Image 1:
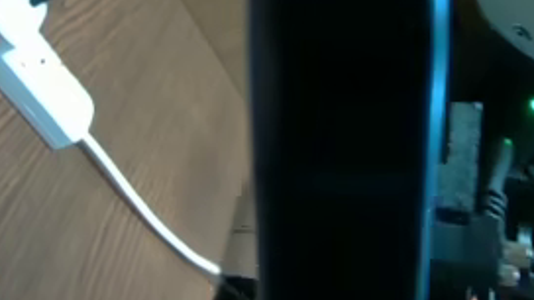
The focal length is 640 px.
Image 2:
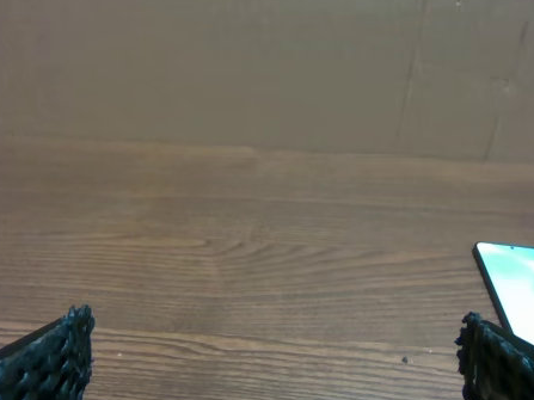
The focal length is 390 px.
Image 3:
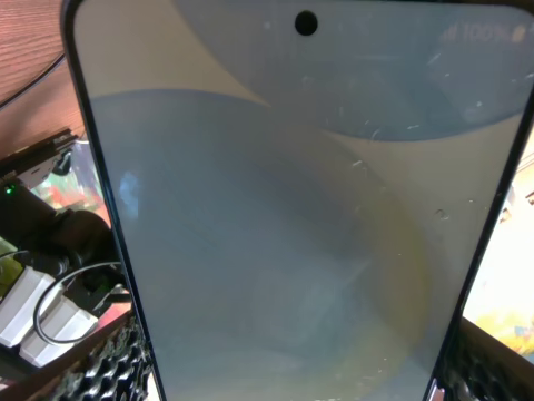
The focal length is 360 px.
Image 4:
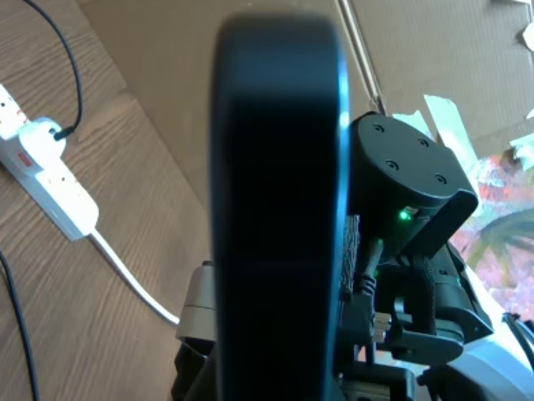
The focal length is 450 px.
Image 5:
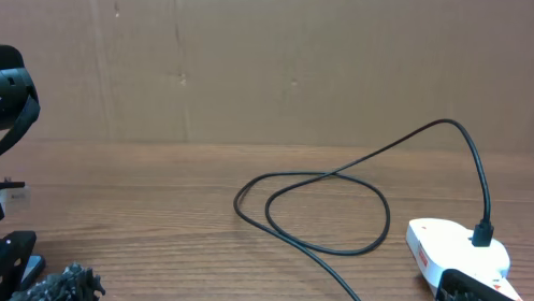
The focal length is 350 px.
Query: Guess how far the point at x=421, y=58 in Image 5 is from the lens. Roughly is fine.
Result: 57 centimetres
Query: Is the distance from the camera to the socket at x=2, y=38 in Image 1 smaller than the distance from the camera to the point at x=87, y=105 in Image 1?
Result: yes
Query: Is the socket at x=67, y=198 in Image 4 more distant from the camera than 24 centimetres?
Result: yes
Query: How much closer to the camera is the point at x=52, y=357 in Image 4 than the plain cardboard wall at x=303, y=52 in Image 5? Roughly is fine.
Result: 10 centimetres
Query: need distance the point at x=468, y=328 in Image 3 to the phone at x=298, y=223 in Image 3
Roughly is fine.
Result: 5 centimetres
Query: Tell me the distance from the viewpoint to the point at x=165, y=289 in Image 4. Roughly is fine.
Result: 74 centimetres
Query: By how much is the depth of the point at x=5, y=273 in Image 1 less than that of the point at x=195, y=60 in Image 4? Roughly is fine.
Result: 33 centimetres
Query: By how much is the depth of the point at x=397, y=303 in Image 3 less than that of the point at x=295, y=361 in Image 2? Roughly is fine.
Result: 21 centimetres
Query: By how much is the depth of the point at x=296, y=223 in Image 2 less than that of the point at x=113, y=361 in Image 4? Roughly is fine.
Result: 13 centimetres
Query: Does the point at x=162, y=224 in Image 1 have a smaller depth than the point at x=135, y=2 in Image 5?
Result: no
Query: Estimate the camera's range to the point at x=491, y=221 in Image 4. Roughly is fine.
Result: 102 centimetres
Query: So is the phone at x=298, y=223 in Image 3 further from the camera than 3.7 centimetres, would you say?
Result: yes
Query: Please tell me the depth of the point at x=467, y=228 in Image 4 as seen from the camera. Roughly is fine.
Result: 103 centimetres
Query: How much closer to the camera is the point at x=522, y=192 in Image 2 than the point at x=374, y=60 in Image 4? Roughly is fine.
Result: 32 centimetres
